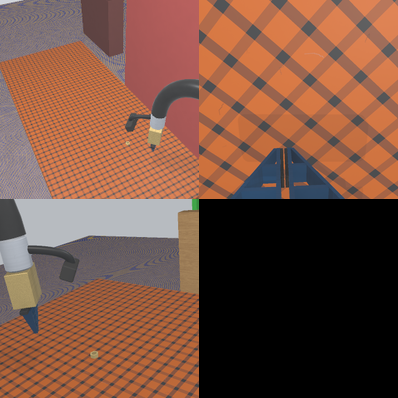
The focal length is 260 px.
### Which of the spot at [285, 197] or the spot at [293, 26] is the shorter distance from the camera?
The spot at [293, 26]

### Which of the spot at [376, 63] or the spot at [365, 182] is the shorter distance from the camera?
The spot at [376, 63]

### Which of the spot at [321, 52] or the spot at [355, 149] is the shorter distance from the camera?
The spot at [321, 52]

### Find the real distance, not the image one, between the spot at [376, 63] and the spot at [285, 197]. Report lengths in inches.
4.5 inches

